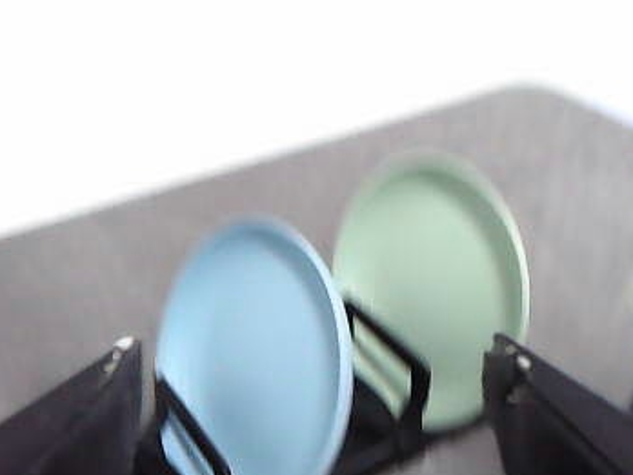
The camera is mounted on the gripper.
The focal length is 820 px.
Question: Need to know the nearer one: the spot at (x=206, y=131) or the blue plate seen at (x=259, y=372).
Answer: The nearer one is the blue plate seen at (x=259, y=372).

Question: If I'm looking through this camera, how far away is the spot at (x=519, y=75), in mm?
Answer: Roughly 1199 millimeters from the viewpoint.

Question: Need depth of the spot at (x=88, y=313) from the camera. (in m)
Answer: Roughly 0.770 meters from the viewpoint.

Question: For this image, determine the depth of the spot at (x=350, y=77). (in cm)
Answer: I'd say 103.5 centimeters.

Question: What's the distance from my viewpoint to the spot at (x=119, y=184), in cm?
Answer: Maybe 93.4 centimeters.

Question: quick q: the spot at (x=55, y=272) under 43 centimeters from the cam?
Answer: no

